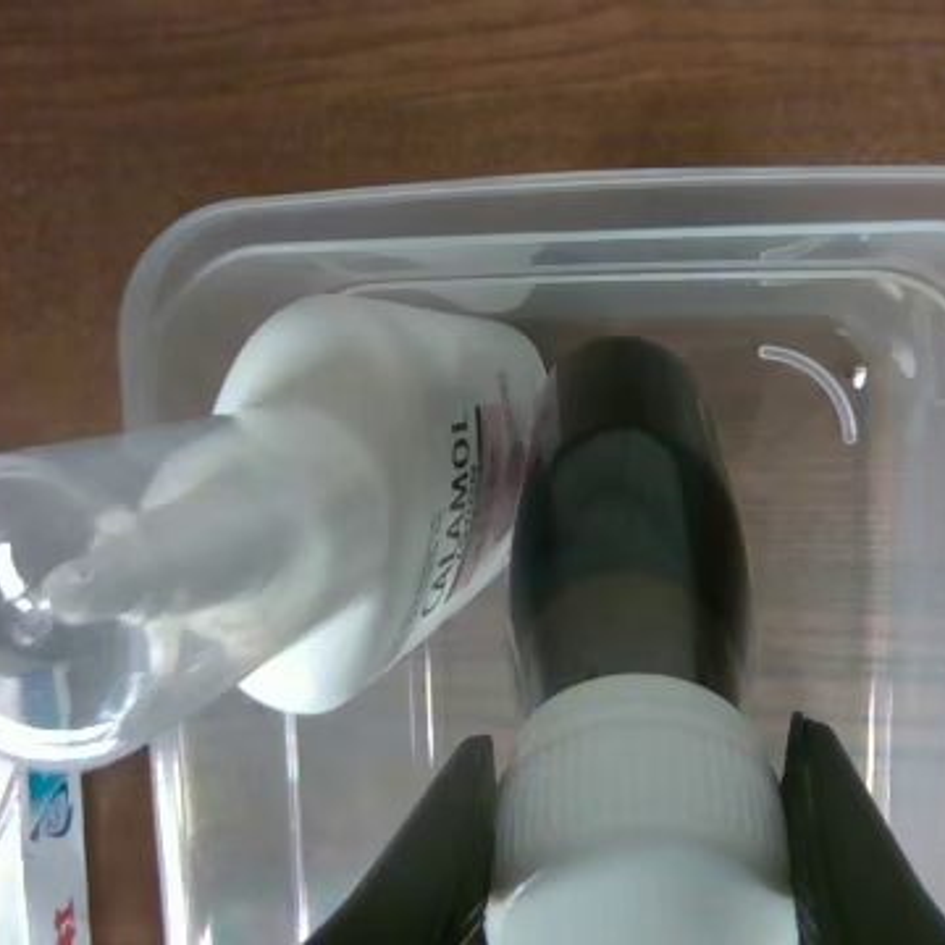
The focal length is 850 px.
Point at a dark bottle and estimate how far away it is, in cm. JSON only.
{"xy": [631, 573], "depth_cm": 9.5}
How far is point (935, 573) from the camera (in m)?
0.206
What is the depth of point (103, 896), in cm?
25.1
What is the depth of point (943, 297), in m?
0.198
